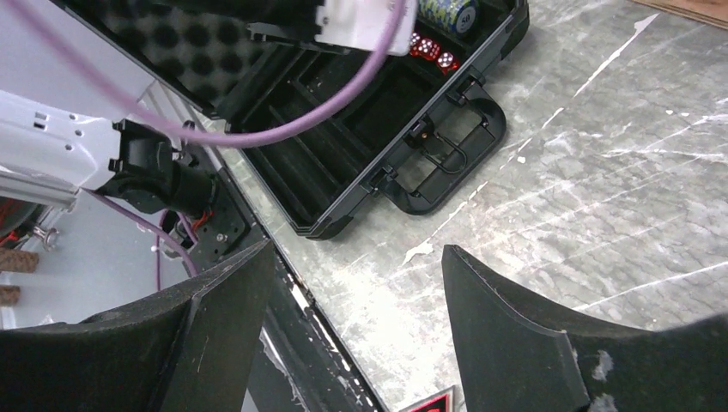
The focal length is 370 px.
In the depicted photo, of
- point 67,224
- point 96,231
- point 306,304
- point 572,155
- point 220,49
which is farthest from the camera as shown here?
point 67,224

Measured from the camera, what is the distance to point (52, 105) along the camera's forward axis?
605 mm

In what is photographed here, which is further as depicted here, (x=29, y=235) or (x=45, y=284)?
(x=29, y=235)

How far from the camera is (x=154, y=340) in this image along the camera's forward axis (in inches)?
2.68

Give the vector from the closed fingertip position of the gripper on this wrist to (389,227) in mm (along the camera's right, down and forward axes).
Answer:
(26, 6, 249)

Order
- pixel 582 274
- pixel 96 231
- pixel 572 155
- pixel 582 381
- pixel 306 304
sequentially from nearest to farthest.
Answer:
pixel 582 381, pixel 582 274, pixel 572 155, pixel 306 304, pixel 96 231

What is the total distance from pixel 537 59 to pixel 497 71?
0.130 ft

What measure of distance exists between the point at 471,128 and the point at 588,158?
0.110 meters

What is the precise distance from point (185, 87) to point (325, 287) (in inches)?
11.97

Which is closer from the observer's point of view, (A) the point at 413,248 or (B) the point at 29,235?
(A) the point at 413,248

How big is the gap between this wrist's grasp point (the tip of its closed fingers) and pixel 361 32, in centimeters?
18.2

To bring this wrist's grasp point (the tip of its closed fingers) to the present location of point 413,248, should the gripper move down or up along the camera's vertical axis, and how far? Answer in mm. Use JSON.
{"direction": "down", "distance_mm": 26}

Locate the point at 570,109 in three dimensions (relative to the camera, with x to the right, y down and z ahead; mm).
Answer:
(188, -89, 348)

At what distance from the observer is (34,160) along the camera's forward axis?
1.126 feet

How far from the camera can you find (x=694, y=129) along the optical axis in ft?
0.989

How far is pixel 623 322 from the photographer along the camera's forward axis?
0.289 meters

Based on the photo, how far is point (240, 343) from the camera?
0.368 feet

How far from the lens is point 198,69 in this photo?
46.2 centimetres

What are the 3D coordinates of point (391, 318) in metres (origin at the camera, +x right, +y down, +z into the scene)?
(0.020, 0.114, 0.371)

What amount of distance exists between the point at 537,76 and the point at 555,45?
0.037 m

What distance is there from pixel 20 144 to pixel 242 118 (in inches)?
8.58

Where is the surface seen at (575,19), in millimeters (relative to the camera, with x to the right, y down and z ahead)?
(204, -184, 368)

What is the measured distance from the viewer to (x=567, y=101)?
0.351 metres

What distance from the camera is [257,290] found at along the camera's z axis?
4.99 inches

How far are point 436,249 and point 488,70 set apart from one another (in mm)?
186

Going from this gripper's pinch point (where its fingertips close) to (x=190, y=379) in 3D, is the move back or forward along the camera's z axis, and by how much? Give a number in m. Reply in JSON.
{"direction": "back", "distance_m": 0.068}

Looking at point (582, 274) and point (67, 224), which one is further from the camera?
point (67, 224)
